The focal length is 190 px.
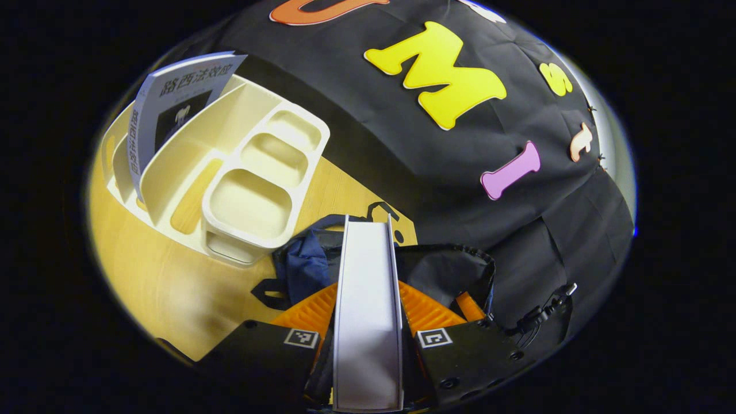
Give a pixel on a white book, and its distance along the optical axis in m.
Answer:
(368, 298), 0.108 m

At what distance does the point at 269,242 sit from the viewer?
0.163 metres

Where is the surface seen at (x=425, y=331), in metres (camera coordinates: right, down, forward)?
(0.028, 0.067, 0.066)

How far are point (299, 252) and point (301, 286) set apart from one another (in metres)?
0.064

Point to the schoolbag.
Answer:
[454, 270]

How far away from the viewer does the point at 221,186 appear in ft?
0.467

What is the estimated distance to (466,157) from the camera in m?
0.492

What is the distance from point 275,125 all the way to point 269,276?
26.2cm

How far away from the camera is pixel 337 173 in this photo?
0.551 metres

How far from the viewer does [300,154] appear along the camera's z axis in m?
0.224

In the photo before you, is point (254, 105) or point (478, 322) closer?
point (478, 322)

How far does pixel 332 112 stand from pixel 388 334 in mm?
508

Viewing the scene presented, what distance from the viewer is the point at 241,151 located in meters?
0.166

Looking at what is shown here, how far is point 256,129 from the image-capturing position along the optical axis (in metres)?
0.182

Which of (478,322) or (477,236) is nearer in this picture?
(478,322)

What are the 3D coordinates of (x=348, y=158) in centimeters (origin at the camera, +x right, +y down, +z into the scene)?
(-5.8, -17.8, 53.5)

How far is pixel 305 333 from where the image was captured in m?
0.064

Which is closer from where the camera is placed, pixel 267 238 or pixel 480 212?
pixel 267 238

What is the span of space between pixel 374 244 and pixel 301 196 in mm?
114
